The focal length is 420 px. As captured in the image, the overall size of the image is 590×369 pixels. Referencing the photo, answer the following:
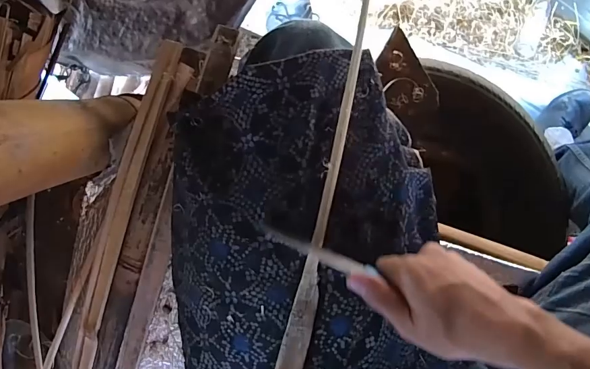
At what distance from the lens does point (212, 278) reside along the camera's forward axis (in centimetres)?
33.8

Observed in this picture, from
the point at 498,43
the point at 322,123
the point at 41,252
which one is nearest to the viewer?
the point at 322,123

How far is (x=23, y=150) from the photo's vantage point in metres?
0.245

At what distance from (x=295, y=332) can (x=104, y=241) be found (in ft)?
0.860

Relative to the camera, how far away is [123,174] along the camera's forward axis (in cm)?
41.9

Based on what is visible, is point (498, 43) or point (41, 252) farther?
point (498, 43)

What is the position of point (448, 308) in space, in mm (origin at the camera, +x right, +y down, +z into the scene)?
(107, 87, 266)

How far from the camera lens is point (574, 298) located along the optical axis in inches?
14.71

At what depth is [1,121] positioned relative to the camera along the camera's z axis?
0.230 m

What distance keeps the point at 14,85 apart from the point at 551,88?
44.23 inches

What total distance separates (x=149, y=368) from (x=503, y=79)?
0.948m

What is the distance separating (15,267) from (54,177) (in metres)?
0.313

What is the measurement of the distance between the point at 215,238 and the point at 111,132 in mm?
153

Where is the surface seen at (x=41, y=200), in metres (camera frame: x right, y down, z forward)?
(-0.339, 0.025, 0.480)

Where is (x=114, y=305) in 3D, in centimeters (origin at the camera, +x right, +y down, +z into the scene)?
(-22.1, 15.1, 46.0)

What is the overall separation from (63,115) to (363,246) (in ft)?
0.891

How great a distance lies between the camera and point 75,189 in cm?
48.9

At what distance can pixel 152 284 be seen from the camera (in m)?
0.457

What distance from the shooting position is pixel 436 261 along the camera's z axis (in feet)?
0.964

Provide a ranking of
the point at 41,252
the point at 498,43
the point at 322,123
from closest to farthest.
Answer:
the point at 322,123 → the point at 41,252 → the point at 498,43

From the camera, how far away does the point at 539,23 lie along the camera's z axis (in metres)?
0.890

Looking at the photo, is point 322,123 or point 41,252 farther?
point 41,252
